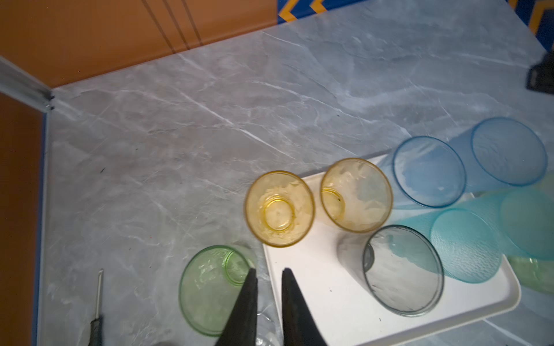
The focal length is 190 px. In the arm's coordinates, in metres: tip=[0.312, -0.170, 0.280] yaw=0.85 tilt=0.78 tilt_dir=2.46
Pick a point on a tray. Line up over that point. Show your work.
Tray: at (353, 320)
Going straight down, the gripper lands at: (273, 249)
Gap right in the image ≈ 0.127 m
Gap up in the image ≈ -0.100 m
Image right, in the arm's axes = (cos(yaw), sin(yaw)) = (cos(0.85), sin(0.85)) = (0.660, 0.751)
Image up, in the arm's axes = (-sin(yaw), cos(yaw)) = (-0.751, 0.660)
Move = gap right * image right + gap up * image up = 0.127 * (0.660, 0.751) + (-0.100) * (-0.751, 0.660) = (0.159, 0.029) m
Target = tip + move = (0.312, -0.170) + (0.159, 0.029) = (0.471, -0.141) m
Distance to move = sqrt(0.159^2 + 0.029^2) = 0.162 m
Lined up to begin with (within 0.02 m)? 0.162 >= 0.02, so no
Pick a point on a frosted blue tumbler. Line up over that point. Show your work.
Frosted blue tumbler: at (501, 150)
Going straight down, the gripper lands at: (273, 249)
Gap right in the image ≈ 0.276 m
Gap up in the image ≈ 0.109 m
Image right, in the arm's axes = (cos(yaw), sin(yaw)) = (cos(0.85), sin(0.85)) = (0.660, 0.751)
Image up, in the arm's axes = (-sin(yaw), cos(yaw)) = (-0.751, 0.660)
Move = gap right * image right + gap up * image up = 0.276 * (0.660, 0.751) + 0.109 * (-0.751, 0.660) = (0.100, 0.279) m
Target = tip + move = (0.312, -0.170) + (0.100, 0.279) = (0.412, 0.109) m
Distance to move = sqrt(0.100^2 + 0.279^2) = 0.296 m
Lined up to begin with (within 0.02 m)? 0.296 >= 0.02, so no
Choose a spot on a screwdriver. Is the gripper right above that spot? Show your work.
Screwdriver: at (97, 322)
Going straight down, the gripper lands at: (273, 249)
Gap right in the image ≈ -0.294 m
Gap up in the image ≈ -0.104 m
Image right, in the arm's axes = (cos(yaw), sin(yaw)) = (cos(0.85), sin(0.85)) = (0.660, 0.751)
Image up, in the arm's axes = (-sin(yaw), cos(yaw)) = (-0.751, 0.660)
Move = gap right * image right + gap up * image up = -0.294 * (0.660, 0.751) + (-0.104) * (-0.751, 0.660) = (-0.116, -0.289) m
Target = tip + move = (0.312, -0.170) + (-0.116, -0.289) = (0.196, -0.459) m
Distance to move = sqrt((-0.116)^2 + (-0.289)^2) = 0.311 m
Lined up (within 0.02 m)? 0.311 >= 0.02, so no
